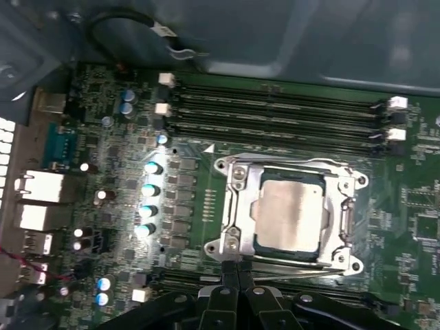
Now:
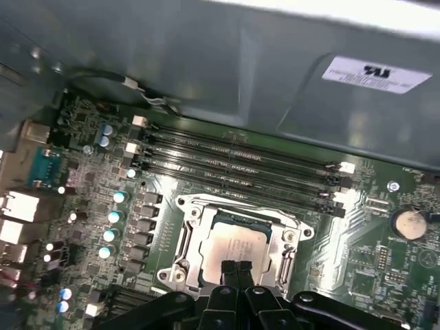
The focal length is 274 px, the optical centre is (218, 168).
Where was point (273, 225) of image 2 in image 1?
[325, 176]
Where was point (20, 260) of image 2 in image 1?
[46, 252]
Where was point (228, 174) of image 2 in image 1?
[268, 128]
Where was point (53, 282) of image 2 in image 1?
[87, 273]
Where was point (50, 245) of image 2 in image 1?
[79, 231]
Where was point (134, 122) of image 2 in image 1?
[161, 81]
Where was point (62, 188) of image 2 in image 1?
[85, 165]
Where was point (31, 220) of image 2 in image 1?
[57, 200]
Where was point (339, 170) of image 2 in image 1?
[391, 106]
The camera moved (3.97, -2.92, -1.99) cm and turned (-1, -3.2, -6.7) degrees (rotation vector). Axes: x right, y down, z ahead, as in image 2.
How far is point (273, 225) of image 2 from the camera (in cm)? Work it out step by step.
Match in image 1: (325, 176)
Lens distortion: small
Without the rotation = (325, 176) rotated by (1, 3.2, 6.7) degrees = (341, 185)
Parallax in x = 341 - 273 = 68 px
Pixels from centre = 341 - 218 = 123 px
Depth = (focal length × move right - pixels from centre × move ahead) / parallax = (274 × 3.97 - 123 × (-1.99)) / 68 = (1087.78 - (-244.77)) / 68 = 1332.55 / 68 = 19.6 cm
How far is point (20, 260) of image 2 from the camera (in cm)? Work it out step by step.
Match in image 1: (46, 252)
Lens distortion: small
Without the rotation = (46, 252) rotated by (1, 3.2, 6.7) degrees = (59, 225)
Parallax in x = 59 - 20 = 39 px
Pixels from centre = 59 - 218 = -159 px
Depth = (focal length × move right - pixels from centre × move ahead) / parallax = (274 × 3.97 - (-159) × (-1.99)) / 39 = (1087.78 - 316.41) / 39 = 771.37 / 39 = 19.8 cm
